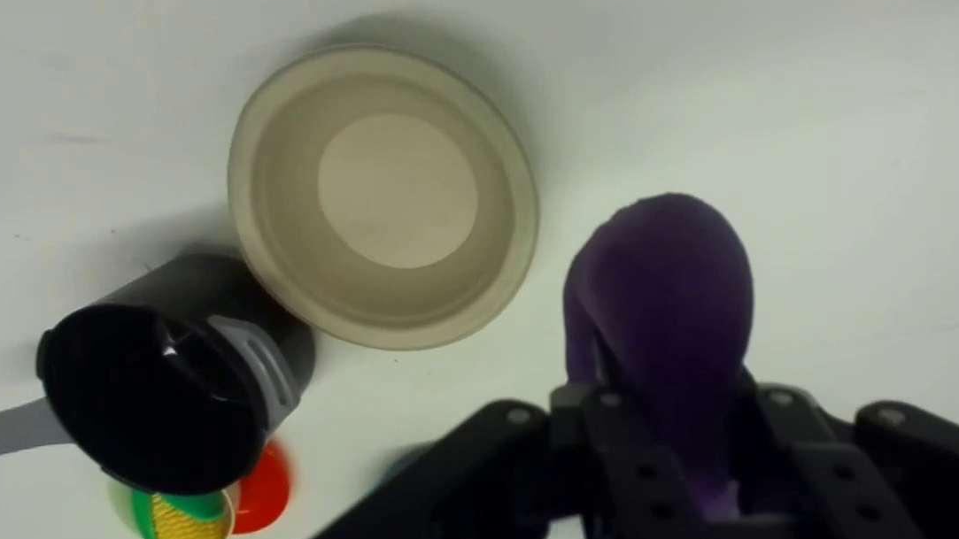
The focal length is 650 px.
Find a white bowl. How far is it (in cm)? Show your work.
Position in the image: (382, 192)
Edges: (230, 197), (536, 197)
Span in the image = 536 - 230 = 306 px
Actual span: about 15.2 cm
Depth = focal length * actual span / span in the image = 650 * 15.2 / 306 = 32.3 cm
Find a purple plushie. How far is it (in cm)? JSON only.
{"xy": [668, 281], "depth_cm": 14.9}
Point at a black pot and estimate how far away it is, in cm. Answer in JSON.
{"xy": [153, 397], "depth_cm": 36.3}
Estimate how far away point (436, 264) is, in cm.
37.1
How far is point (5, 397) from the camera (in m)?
0.42
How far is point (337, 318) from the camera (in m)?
0.35
